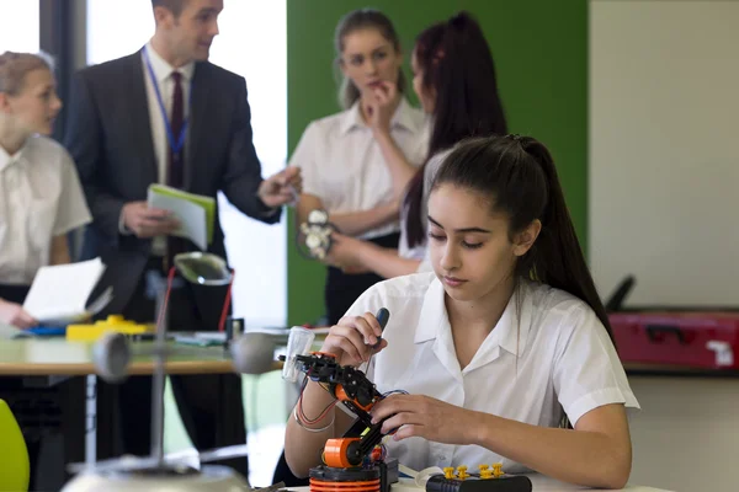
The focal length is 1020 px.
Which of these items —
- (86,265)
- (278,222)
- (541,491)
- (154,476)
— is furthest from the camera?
(278,222)

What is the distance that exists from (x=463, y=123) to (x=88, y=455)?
1916mm

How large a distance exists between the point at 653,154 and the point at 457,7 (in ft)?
4.42

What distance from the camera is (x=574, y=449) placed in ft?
5.43

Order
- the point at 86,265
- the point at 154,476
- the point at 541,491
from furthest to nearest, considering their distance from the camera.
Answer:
the point at 86,265 → the point at 541,491 → the point at 154,476

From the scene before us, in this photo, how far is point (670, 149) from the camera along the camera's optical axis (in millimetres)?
5309

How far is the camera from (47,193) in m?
4.34

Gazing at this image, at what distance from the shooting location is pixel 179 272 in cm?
436

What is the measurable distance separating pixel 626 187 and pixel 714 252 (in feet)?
1.85

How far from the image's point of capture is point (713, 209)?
526 cm

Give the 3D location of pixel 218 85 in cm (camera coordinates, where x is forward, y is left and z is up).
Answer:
(450, 67, 71)

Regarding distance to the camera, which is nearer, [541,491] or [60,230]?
[541,491]

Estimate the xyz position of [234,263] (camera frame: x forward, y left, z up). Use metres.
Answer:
(4.51, 0.60, -0.08)

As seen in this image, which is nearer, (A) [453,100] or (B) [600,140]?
(A) [453,100]

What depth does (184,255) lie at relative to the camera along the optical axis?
4352 mm

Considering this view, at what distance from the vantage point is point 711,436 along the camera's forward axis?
4.18 m

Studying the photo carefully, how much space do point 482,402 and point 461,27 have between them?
3215 millimetres

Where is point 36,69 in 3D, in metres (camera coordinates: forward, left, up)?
(4.37, 1.43, 0.76)

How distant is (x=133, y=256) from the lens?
4.36 meters

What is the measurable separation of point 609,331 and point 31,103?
3.14m

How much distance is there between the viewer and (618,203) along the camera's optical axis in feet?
17.5

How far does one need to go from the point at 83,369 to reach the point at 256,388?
6.66 feet
